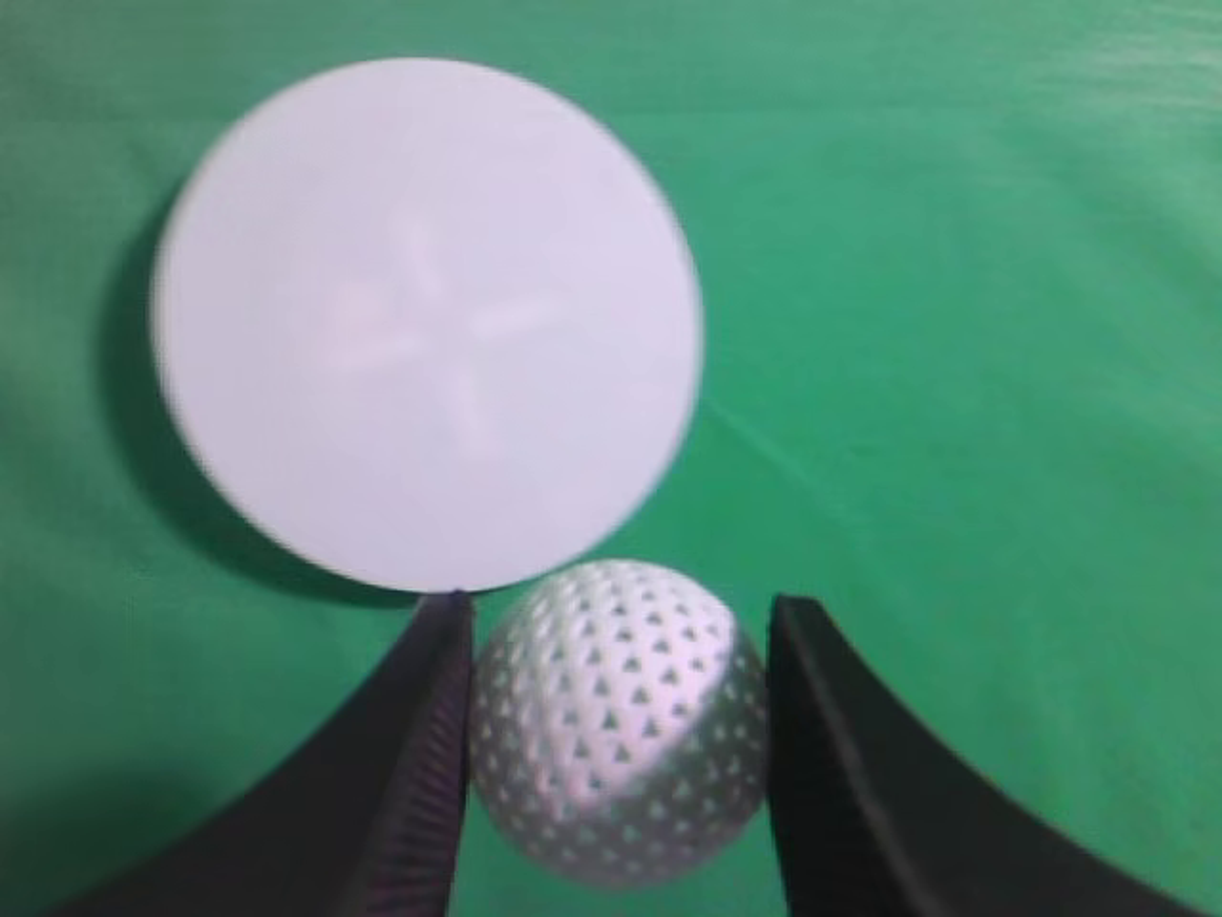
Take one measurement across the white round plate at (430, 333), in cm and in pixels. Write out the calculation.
Real size: about 12.3 cm
Edge pixels: (153, 325), (701, 325)
Size in the image = 701 - 153 = 548 px
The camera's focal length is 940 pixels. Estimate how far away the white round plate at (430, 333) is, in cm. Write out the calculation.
Depth = focal length * real size / size in the image = 940 * 12.3 / 548 = 21.1 cm
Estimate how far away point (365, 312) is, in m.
0.215
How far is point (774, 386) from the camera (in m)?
0.229
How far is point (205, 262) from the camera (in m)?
0.208
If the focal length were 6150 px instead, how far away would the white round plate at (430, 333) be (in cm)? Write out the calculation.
Depth = focal length * real size / size in the image = 6150 * 12.3 / 548 = 138.0 cm
